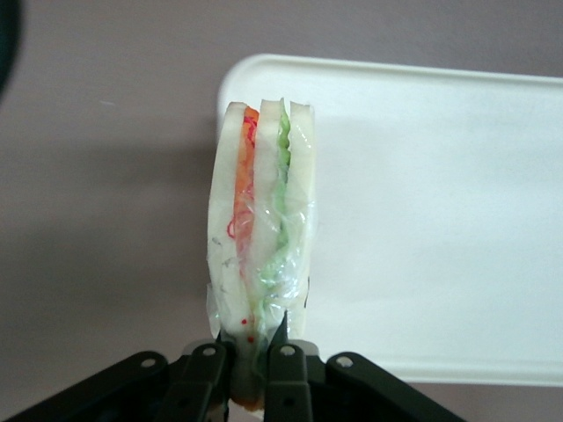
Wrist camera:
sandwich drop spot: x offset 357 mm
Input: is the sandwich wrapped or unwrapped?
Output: it's wrapped in clear plastic.
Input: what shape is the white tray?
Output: it looks like a rectangle with rounded corners.
Input: Distance from camera to the cream tray seen at x=441, y=211: does it exceed 38 cm? Return JSON.
Output: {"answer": false}
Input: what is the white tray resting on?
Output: the white tray is resting on a grey surface.
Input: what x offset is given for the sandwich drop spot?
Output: 357 mm
